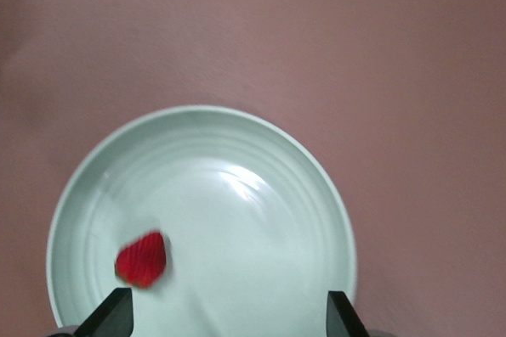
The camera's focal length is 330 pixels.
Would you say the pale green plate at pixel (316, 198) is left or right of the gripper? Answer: right
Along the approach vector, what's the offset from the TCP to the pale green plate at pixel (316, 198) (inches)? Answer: approx. 2.1 inches
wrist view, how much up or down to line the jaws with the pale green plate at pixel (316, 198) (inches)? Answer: up by 1.9 inches
